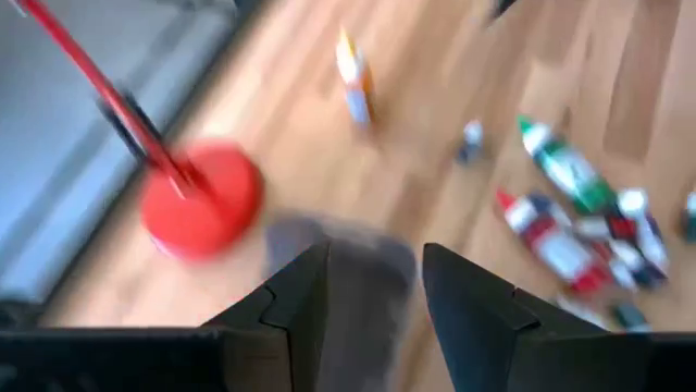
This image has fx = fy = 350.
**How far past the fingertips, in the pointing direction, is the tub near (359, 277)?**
8.6 inches

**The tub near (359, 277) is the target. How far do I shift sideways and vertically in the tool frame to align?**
left: 0.1 inches, then down: 5.7 inches

